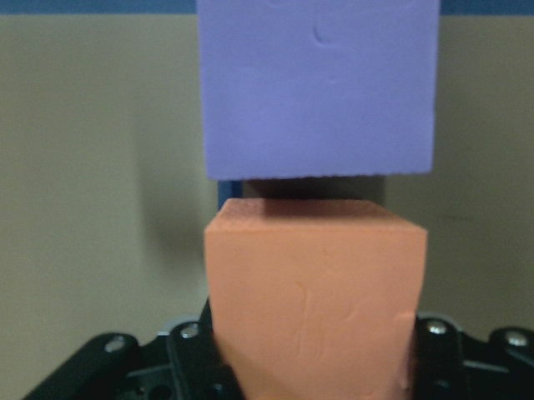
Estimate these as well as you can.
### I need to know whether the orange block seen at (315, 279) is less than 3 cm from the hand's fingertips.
No.

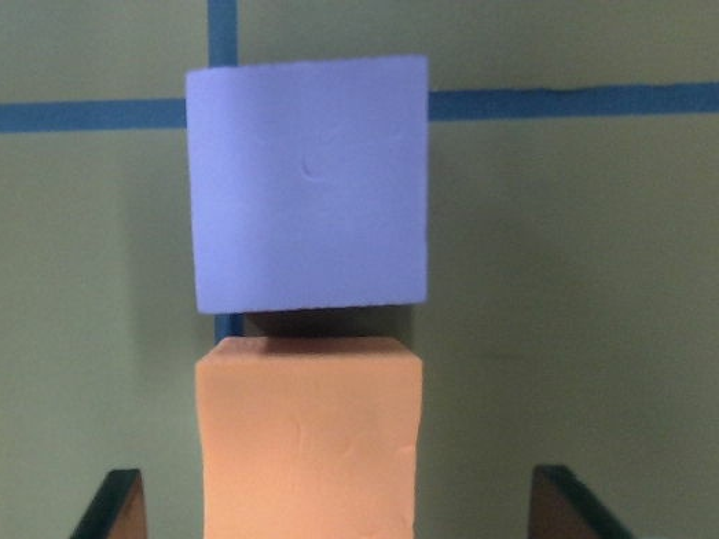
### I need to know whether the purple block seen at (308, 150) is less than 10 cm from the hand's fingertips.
Yes.

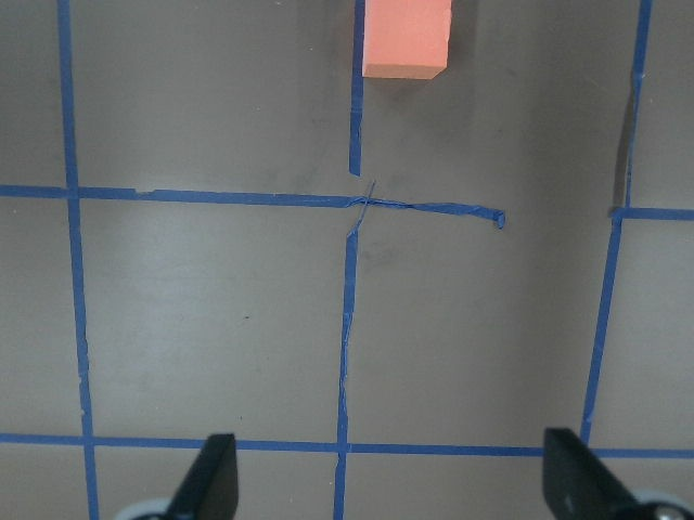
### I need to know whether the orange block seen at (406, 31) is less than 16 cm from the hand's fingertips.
No.

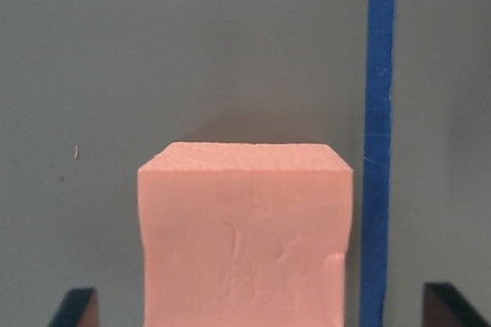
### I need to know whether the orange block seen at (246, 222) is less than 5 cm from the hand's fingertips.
Yes.

